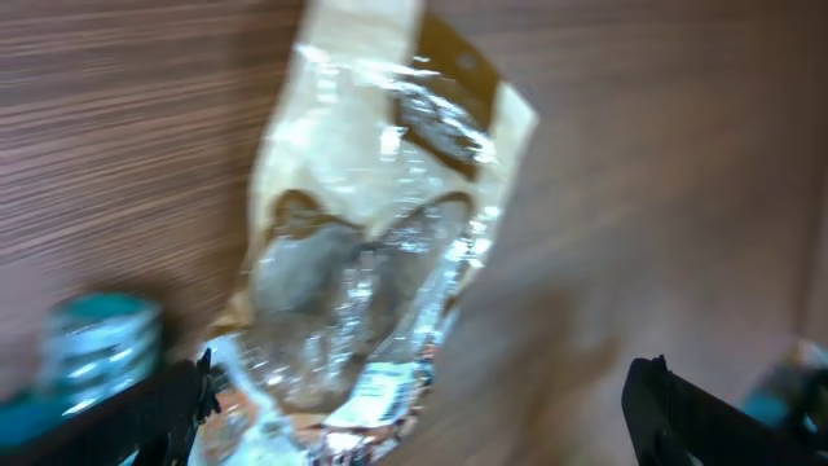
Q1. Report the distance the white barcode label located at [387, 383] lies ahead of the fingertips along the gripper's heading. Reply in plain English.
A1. Around 107 mm forward.

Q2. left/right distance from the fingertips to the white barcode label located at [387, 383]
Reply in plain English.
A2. Best guess: 15 mm to the left.

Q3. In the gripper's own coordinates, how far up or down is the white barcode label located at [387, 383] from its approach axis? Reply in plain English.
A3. It's 111 mm down.

